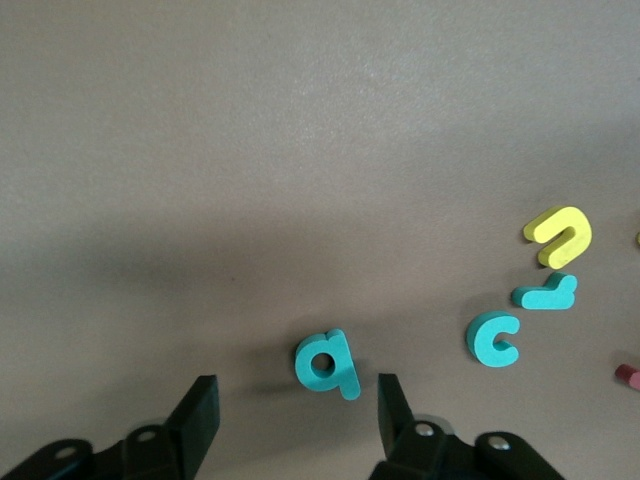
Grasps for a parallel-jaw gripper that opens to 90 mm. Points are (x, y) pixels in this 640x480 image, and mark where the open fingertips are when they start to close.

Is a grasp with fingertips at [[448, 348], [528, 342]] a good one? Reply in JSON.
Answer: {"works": true}

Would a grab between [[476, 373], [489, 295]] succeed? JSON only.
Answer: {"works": true}

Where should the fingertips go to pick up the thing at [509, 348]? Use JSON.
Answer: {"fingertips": [[446, 337], [531, 330]]}

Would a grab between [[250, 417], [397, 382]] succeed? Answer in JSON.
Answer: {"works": false, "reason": "slips"}

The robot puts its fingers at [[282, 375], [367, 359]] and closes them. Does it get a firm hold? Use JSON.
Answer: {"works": true}

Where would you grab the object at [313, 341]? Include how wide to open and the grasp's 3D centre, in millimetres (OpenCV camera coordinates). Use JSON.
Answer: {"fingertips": [[272, 380], [375, 351]], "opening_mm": 47, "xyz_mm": [1, 53, 170]}

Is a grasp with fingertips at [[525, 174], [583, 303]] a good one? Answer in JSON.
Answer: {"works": false, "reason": "blocked"}

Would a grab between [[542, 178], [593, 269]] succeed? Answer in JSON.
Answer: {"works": true}

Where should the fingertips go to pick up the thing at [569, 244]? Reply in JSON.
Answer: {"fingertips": [[512, 242], [594, 220]]}

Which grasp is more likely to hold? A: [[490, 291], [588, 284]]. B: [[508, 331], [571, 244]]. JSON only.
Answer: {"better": "A", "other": "blocked"}

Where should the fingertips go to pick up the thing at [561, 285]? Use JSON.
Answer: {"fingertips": [[498, 287], [580, 292]]}

